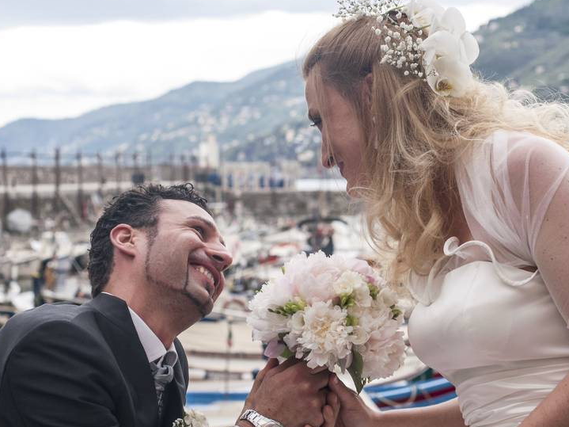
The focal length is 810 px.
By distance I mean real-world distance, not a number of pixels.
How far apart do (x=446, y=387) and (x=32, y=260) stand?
1015 inches

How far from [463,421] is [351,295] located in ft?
2.03

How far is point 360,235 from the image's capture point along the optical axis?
271cm

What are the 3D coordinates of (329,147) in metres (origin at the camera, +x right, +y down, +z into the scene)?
(0.13, -0.19, 2.37)

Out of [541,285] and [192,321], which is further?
[192,321]

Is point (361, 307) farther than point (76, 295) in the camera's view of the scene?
No

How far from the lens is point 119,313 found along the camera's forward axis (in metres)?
2.38

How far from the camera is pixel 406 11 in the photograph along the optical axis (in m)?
2.42

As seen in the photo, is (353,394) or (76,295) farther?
(76,295)

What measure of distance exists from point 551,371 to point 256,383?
0.86m

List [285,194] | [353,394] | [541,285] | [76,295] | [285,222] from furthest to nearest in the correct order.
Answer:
[285,194] → [285,222] → [76,295] → [353,394] → [541,285]

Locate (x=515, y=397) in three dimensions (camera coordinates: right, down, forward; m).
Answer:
(0.61, 0.48, 2.09)

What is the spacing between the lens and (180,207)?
8.69ft

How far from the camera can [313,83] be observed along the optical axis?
2.39 meters

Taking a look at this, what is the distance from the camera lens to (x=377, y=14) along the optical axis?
241 centimetres

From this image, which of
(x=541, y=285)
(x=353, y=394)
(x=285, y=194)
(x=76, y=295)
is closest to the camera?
(x=541, y=285)

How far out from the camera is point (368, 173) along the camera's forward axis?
2316mm

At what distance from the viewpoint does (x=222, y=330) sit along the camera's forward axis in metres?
18.7

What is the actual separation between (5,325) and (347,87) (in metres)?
1.16

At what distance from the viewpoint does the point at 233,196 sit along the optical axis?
65.3 m

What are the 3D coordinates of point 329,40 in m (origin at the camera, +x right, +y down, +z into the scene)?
(0.13, -0.51, 2.38)

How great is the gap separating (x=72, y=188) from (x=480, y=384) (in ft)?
178

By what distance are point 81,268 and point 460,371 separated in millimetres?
34762
